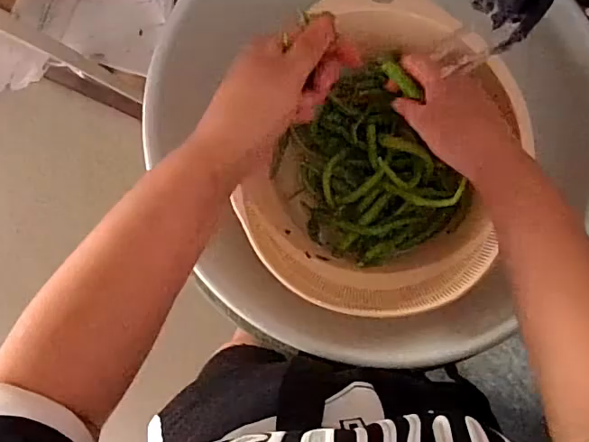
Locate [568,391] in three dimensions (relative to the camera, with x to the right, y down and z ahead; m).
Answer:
(0.175, 0.101, 0.308)

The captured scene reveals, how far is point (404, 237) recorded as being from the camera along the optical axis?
0.524 metres

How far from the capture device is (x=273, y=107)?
33.2 centimetres

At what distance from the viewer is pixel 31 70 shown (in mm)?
749

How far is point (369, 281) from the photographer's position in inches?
17.81

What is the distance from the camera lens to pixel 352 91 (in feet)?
1.690

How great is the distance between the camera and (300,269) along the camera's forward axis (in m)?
0.460

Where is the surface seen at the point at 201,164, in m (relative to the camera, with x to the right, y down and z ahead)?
(-0.054, -0.034, 0.322)

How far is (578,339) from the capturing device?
1.007 ft

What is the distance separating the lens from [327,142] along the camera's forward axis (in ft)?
1.724

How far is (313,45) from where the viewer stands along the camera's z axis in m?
0.339
